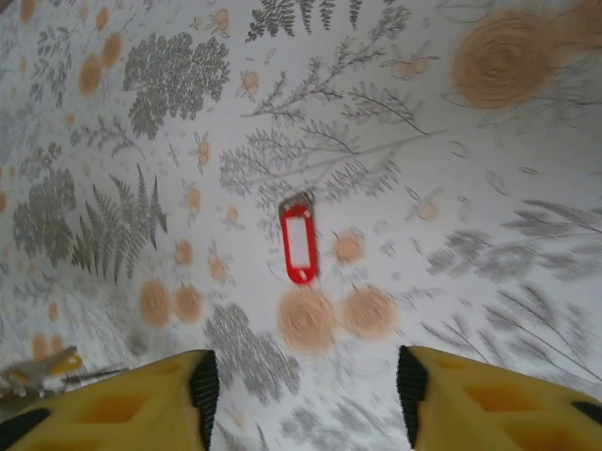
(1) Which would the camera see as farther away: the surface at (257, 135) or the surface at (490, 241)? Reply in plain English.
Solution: The surface at (257, 135) is the farther one.
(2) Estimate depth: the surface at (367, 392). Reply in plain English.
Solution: Maybe 0.204 m.
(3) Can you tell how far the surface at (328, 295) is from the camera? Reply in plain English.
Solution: Roughly 0.217 m from the viewpoint.
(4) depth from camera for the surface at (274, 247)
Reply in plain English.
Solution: Maybe 0.239 m.
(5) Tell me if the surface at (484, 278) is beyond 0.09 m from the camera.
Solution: yes
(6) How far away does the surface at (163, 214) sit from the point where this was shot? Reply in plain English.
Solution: Roughly 0.298 m.
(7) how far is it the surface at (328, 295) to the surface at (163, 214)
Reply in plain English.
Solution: 0.161 m or so.
